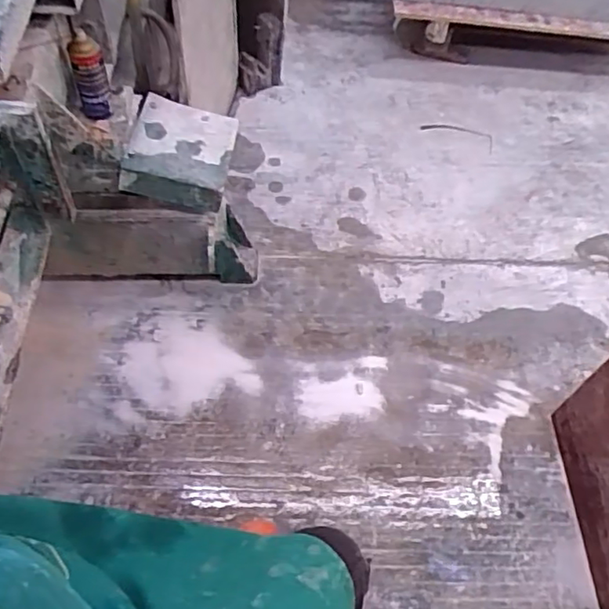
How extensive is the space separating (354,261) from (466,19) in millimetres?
991

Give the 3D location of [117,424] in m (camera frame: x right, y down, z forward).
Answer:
(-0.418, 0.268, 1.323)

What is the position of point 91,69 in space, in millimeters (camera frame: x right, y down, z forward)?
(-431, -476, 1198)

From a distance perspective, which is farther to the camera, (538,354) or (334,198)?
(334,198)

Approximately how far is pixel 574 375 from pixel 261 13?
1417 millimetres

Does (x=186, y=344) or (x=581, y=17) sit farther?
(x=581, y=17)

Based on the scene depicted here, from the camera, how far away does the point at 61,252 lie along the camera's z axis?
1.43m

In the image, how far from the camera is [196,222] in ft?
4.41

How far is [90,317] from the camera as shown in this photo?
1.50m

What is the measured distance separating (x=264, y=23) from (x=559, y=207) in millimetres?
1080

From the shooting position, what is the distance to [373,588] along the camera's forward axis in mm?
1168

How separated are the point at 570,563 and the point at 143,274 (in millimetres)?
1176

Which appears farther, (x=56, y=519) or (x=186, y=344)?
(x=186, y=344)

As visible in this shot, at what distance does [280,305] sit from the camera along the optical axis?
5.025 ft

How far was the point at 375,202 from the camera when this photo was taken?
5.711 ft

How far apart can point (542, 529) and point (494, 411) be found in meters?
0.27

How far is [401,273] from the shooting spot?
1.60 m

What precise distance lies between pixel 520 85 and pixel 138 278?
59.35 inches

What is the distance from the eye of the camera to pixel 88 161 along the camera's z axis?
1.23 metres

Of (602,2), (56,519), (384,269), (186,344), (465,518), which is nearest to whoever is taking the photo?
(56,519)

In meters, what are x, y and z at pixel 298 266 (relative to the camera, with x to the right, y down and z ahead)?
(-0.017, -0.103, 1.594)

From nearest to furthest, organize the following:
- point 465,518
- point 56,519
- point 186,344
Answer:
point 56,519 < point 465,518 < point 186,344

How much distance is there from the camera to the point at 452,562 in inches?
47.40
